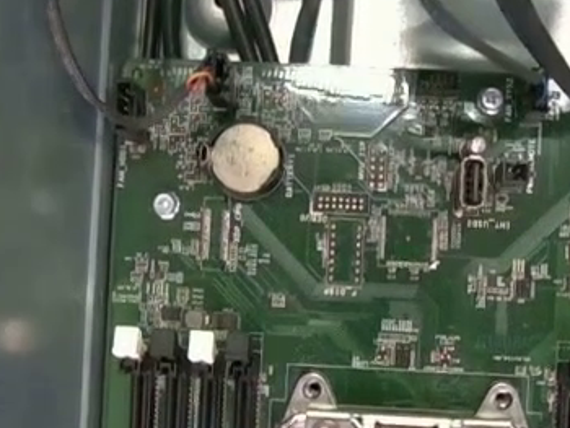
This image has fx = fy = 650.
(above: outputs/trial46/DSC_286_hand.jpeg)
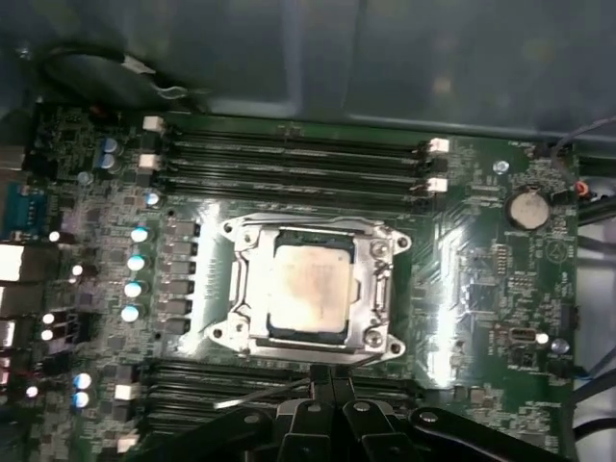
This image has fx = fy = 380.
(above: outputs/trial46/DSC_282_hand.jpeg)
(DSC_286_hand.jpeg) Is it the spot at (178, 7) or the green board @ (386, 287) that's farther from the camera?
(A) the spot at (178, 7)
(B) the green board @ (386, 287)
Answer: A
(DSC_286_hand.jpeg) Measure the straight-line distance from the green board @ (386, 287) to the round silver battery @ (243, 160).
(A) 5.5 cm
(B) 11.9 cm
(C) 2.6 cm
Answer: A
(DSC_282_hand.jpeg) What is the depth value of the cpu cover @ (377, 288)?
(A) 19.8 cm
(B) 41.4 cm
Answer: A
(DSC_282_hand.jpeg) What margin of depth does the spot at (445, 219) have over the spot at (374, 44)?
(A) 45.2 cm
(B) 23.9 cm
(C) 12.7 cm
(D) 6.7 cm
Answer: D
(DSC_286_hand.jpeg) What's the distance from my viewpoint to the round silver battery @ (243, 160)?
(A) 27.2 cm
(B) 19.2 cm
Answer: B
